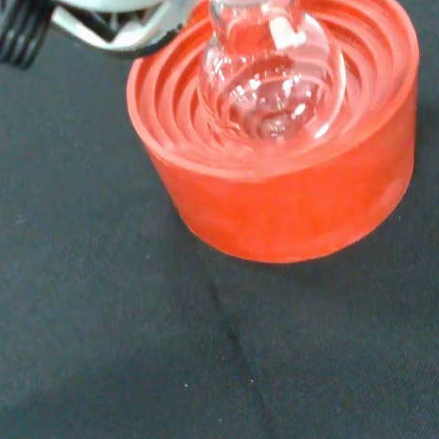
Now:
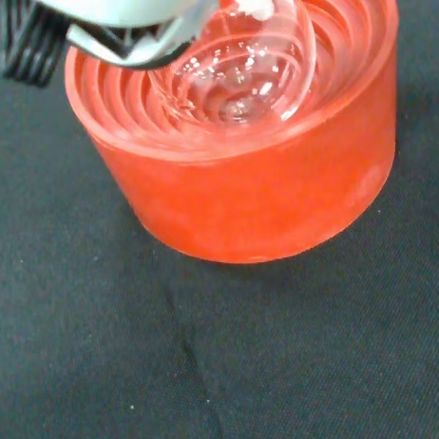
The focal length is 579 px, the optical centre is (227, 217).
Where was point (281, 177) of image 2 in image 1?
[318, 190]
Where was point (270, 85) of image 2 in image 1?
[304, 106]
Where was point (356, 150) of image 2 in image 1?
[382, 166]
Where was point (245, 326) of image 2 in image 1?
[282, 317]
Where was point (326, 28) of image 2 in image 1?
[354, 57]
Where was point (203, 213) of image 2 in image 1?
[248, 219]
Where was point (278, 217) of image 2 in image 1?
[313, 223]
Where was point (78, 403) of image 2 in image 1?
[139, 382]
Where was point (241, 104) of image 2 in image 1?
[277, 122]
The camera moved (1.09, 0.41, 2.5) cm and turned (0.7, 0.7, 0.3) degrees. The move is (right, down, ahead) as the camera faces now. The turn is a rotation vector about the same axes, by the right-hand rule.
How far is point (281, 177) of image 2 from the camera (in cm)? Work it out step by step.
Same point in image 1: (318, 190)
Lens distortion: small
Without the rotation = (318, 190) rotated by (-0.7, -0.7, -0.3) degrees = (311, 197)
Parallax in x = 311 - 281 = 30 px
Pixels from centre = 311 - 227 = 84 px
Depth = (focal length · move right - pixels from centre · move ahead) / parallax = (579 · 1.09 - 84 · 2.5) / 30 = (631.11 - 210) / 30 = 421.11 / 30 = 14.0 cm
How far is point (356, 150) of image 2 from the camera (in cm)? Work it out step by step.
Same point in image 1: (382, 166)
Lens distortion: small
Without the rotation = (382, 166) rotated by (-0.7, -0.7, -0.3) degrees = (374, 172)
Parallax in y = 172 - 150 = 22 px
Pixels from centre = 172 - 217 = -45 px
Depth = (focal length · move down - pixels from centre · move ahead) / parallax = (579 · 0.41 - (-45) · 2.5) / 22 = (237.39 - (-112.5)) / 22 = 349.89 / 22 = 15.9 cm
